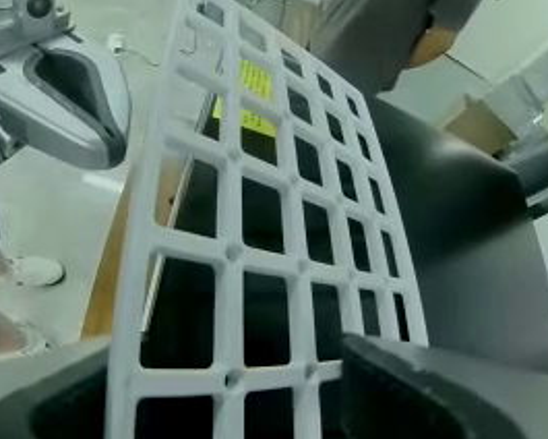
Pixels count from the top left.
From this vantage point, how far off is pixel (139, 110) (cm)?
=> It's roughly 162.6cm from the lens.
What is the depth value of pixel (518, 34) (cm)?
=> Depth: 262.6cm.
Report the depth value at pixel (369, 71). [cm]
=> 103.5cm from the camera.
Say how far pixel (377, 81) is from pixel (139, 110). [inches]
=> Roughly 51.0in in a straight line.
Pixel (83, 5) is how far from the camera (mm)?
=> Approximately 1802mm.
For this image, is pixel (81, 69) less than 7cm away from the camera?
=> no
